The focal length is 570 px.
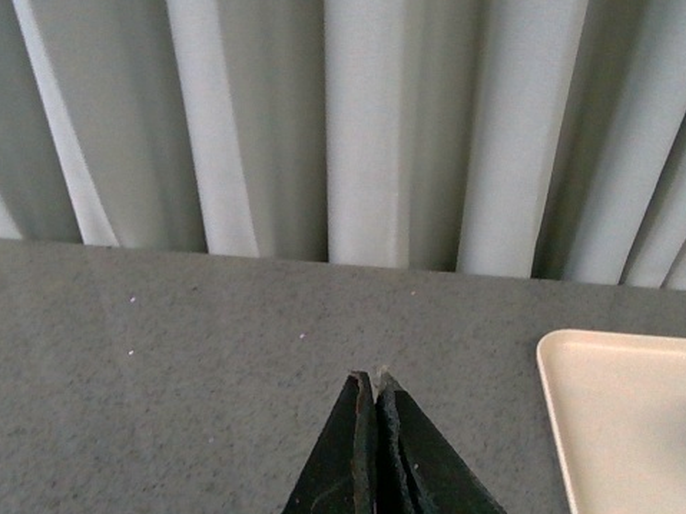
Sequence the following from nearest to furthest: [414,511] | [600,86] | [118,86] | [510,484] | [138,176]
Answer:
[414,511] → [510,484] → [600,86] → [118,86] → [138,176]

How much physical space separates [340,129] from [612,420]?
1.016 feet

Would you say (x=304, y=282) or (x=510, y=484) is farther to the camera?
(x=304, y=282)

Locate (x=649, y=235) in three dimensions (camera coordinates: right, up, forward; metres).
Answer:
(0.272, 0.019, 0.519)

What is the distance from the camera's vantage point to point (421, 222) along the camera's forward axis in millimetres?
562

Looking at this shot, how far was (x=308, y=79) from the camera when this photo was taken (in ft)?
1.659

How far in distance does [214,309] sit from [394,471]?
45.5 centimetres

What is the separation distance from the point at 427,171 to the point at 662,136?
7.37 inches

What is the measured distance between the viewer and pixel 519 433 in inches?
15.74

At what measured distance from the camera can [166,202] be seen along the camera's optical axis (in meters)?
0.597

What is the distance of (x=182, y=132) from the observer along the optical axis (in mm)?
549

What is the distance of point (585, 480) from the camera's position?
0.367 metres

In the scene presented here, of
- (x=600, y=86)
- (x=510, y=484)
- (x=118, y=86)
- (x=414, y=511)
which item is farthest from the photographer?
(x=118, y=86)

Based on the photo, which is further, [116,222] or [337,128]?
[116,222]

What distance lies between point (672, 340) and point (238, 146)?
0.397m

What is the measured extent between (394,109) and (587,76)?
156mm

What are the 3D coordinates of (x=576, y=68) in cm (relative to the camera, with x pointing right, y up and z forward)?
(18.0, 14.6, 45.1)

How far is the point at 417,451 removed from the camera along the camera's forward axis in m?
0.077

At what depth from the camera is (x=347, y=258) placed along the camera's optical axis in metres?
0.583

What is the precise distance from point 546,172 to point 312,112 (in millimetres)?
209

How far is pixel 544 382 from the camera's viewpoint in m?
0.429

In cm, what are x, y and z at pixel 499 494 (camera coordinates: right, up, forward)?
(9.7, -14.8, 35.5)

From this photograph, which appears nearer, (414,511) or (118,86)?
(414,511)
